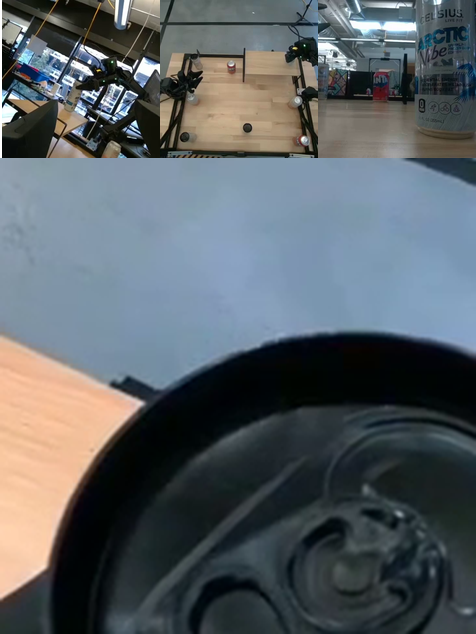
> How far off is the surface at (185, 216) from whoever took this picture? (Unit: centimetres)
Around 161.2 cm
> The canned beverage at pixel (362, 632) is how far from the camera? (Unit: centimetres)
Around 7.6 cm
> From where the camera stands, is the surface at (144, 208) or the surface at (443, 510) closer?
The surface at (443, 510)
